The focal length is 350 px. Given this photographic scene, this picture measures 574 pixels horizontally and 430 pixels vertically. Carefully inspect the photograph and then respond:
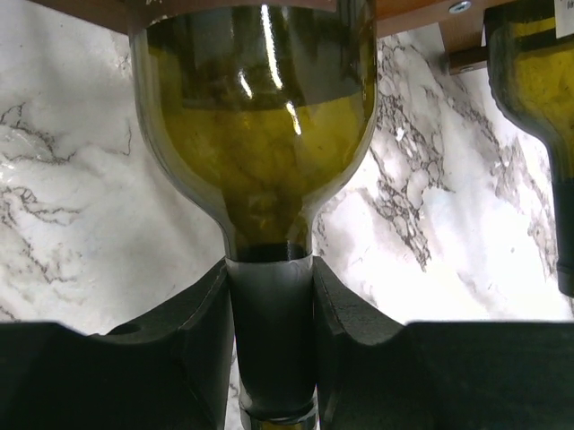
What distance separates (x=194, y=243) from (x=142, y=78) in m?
0.10

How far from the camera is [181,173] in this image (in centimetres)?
10.5

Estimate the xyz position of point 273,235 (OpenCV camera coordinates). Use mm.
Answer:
(-5, 5, 111)

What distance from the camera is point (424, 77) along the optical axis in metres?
0.23

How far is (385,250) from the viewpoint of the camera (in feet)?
0.74

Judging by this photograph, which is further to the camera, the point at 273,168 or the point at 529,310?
the point at 529,310

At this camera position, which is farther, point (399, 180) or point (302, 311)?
point (399, 180)

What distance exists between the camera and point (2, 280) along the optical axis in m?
0.16

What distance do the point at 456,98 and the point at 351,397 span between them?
23.3 cm

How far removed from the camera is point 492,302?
0.26 m

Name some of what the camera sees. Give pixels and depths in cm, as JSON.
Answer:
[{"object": "green wine bottle", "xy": [260, 134], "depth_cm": 9.5}]

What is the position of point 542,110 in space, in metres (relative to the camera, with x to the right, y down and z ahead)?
(0.117, -0.051, 0.162)

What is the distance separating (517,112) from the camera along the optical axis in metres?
0.17

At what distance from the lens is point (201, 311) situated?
8.7cm

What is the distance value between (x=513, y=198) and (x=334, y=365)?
25.4cm

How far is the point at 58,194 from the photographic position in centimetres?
16.2

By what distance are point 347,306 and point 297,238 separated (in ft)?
0.10

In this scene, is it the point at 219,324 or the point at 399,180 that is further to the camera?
the point at 399,180
